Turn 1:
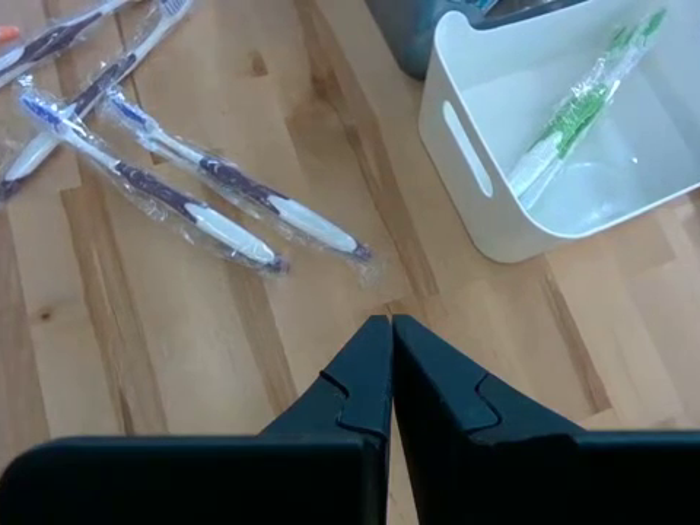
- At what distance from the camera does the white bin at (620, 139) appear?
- 32.4 centimetres
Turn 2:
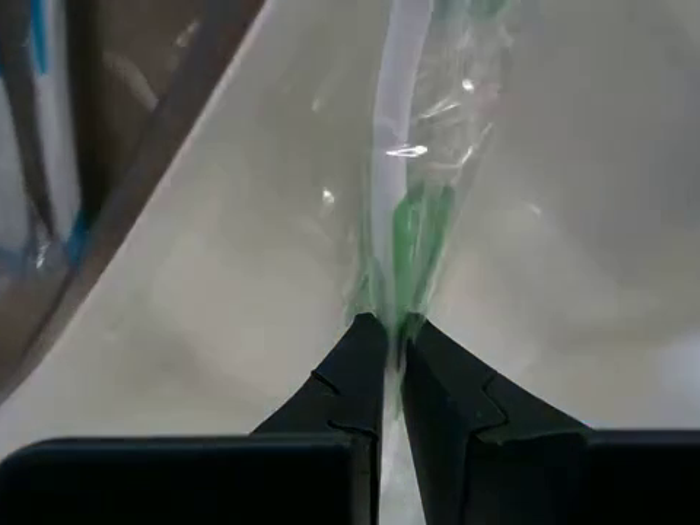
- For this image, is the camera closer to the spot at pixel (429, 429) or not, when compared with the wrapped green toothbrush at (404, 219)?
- Yes
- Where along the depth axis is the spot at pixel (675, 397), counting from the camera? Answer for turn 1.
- 28.7 centimetres
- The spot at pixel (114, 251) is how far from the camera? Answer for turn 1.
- 28.0 centimetres
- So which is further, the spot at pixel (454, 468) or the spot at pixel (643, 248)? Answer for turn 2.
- The spot at pixel (643, 248)
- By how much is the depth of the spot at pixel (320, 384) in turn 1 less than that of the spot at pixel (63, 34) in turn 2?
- 5.1 centimetres
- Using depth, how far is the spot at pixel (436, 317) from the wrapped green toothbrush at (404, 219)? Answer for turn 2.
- 3.9 centimetres
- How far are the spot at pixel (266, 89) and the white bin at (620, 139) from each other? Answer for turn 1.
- 24.6 centimetres
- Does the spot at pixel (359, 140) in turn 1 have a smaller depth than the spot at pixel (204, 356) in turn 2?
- No
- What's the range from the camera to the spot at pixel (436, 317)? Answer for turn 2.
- 15.8 centimetres
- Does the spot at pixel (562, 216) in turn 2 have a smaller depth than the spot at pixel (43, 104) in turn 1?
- Yes
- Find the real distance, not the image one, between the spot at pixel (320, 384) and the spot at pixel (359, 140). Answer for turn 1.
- 26.1 centimetres
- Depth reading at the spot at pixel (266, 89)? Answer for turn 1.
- 31.6 centimetres
